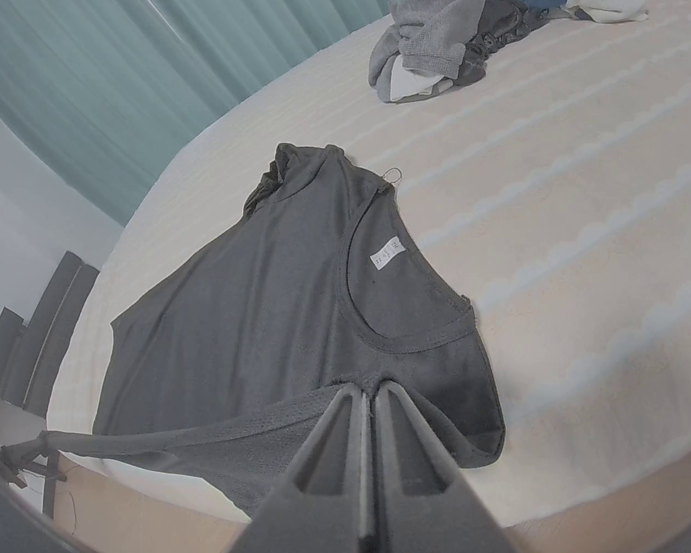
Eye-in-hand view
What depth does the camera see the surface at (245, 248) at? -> Approximately 38.5 cm.
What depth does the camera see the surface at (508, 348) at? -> Approximately 16.7 cm.
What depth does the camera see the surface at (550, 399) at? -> Approximately 13.9 cm.
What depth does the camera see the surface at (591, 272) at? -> Approximately 15.3 cm.
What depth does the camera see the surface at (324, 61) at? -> Approximately 82.8 cm.
